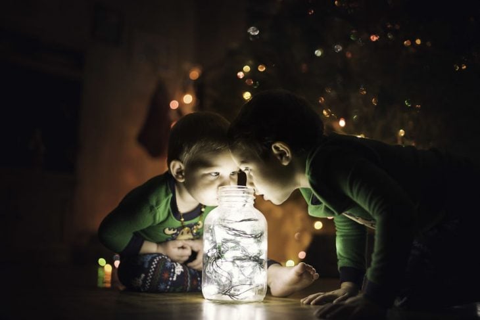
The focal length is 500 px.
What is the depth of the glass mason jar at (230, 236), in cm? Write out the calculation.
Opposite edges: (235, 185), (234, 302)
Actual size ≈ 27.6 cm
Size in pixels = sqrt((235 - 234)^2 + (302 - 185)^2) = 117 px
Distance from the camera = focal length * actual size / size in pixels = 500 * 27.6 / 117 = 117.9 cm
